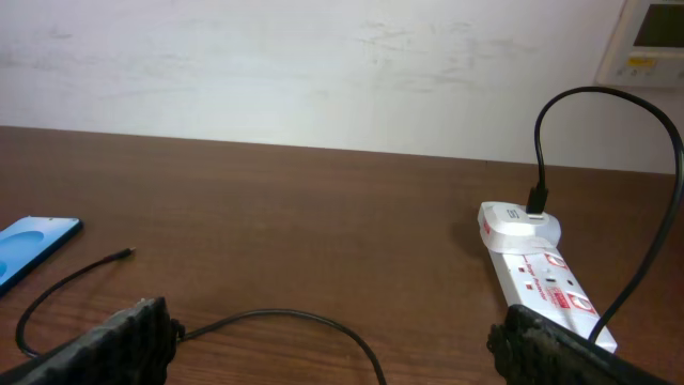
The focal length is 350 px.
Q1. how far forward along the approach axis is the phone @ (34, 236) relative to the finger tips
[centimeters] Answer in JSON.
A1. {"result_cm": 24.8}

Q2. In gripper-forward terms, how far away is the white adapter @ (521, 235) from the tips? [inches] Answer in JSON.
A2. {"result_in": 8.6}

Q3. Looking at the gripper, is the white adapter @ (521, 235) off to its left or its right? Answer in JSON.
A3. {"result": "right"}

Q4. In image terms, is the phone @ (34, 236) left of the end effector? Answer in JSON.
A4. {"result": true}

